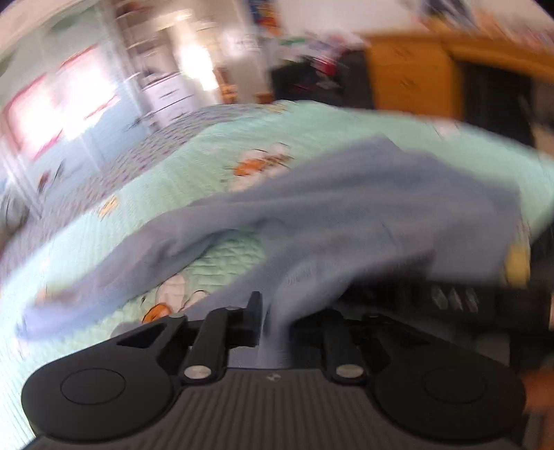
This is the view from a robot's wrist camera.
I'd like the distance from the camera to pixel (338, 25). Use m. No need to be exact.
Roughly 1.38 metres.
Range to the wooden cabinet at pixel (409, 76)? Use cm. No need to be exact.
Roughly 87 centimetres.
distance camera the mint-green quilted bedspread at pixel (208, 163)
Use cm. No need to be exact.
Roughly 58 centimetres.
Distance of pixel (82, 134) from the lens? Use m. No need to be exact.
Roughly 1.62 metres.
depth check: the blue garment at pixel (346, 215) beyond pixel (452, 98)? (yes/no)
No.
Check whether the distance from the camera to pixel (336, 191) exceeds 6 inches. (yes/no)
Yes.
